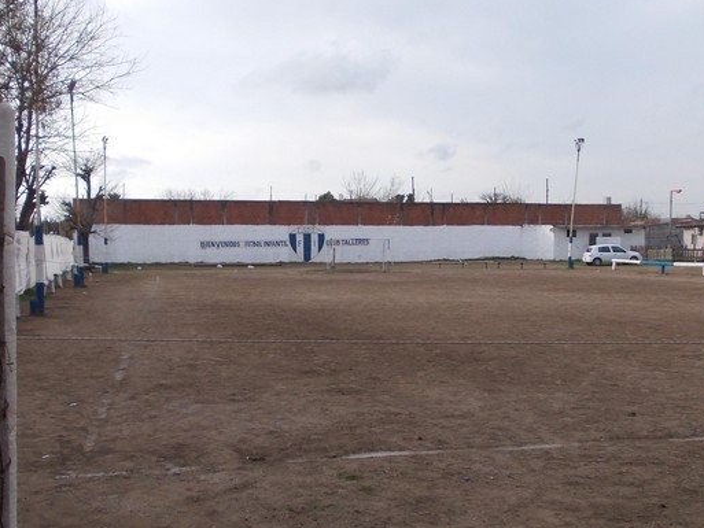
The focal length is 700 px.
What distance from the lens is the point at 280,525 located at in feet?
12.8

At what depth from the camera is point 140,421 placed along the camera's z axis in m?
6.11

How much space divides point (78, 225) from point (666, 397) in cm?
3646

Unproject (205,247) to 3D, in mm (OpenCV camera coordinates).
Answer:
(-11245, -1247, 52769)

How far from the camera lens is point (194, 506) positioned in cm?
416

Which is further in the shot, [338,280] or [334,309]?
[338,280]

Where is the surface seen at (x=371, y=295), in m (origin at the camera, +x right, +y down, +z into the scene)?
(0.59, 1.00, 21.80)

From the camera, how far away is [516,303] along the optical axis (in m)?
18.9

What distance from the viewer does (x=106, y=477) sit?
4.63 metres

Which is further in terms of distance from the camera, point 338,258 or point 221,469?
point 338,258

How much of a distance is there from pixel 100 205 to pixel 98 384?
52.2m

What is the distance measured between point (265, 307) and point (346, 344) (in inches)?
263

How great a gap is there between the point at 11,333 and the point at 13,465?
0.42m

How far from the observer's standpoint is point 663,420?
253 inches

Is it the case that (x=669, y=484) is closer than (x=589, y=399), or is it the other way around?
(x=669, y=484)

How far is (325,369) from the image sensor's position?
878 cm

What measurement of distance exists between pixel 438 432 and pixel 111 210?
5751 cm

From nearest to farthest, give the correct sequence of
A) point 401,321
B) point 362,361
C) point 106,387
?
1. point 106,387
2. point 362,361
3. point 401,321

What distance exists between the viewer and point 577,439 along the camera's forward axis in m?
5.75

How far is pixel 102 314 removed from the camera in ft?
51.7

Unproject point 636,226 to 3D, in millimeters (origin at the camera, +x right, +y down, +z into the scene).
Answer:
(24807, -3202, 62250)

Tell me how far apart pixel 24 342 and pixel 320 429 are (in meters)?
6.96

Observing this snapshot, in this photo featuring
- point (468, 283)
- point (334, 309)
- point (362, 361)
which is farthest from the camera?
point (468, 283)
